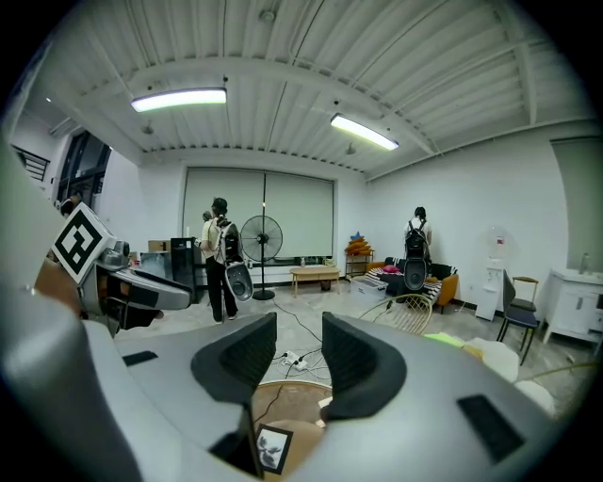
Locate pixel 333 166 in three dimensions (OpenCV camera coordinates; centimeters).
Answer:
(77.6, -187.9, 302.0)

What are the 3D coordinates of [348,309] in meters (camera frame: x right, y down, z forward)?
(0.700, 0.907, 1.914)

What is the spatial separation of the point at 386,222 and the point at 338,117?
97.61 inches

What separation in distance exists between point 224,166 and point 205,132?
79.7 centimetres

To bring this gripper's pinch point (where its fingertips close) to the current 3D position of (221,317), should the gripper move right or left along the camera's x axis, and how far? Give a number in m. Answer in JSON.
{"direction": "left", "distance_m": 0.920}

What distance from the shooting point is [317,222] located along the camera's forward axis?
127.28 inches

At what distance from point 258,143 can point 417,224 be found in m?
2.971

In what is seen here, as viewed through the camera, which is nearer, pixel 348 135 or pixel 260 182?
pixel 348 135

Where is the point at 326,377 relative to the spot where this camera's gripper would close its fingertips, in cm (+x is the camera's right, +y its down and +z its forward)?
(20.5, 91.3, 72.3)

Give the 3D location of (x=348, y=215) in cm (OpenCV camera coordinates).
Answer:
(114.6, -74.9, 323.9)

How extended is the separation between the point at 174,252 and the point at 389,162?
4.374 m

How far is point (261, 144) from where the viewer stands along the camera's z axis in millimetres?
2289

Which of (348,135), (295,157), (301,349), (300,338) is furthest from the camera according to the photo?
(295,157)

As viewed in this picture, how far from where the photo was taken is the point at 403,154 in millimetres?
2224

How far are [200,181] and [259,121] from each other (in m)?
1.715

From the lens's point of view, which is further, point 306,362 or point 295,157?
point 295,157

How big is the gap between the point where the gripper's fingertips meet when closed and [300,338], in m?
1.496

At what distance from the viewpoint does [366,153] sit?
8.047 ft

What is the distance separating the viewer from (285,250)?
307.8cm

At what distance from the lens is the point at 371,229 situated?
3.369 m

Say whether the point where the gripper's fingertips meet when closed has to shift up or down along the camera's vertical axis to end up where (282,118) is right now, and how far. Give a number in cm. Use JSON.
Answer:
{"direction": "up", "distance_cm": 191.4}

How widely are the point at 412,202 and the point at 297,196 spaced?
240.9 centimetres

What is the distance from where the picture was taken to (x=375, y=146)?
84.79 inches

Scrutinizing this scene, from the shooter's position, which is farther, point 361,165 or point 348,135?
point 361,165

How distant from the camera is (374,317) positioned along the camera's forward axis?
163.3 cm

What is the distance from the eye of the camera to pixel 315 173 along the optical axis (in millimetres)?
2970

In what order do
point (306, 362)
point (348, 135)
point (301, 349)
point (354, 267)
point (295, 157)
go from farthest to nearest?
1. point (354, 267)
2. point (295, 157)
3. point (348, 135)
4. point (301, 349)
5. point (306, 362)
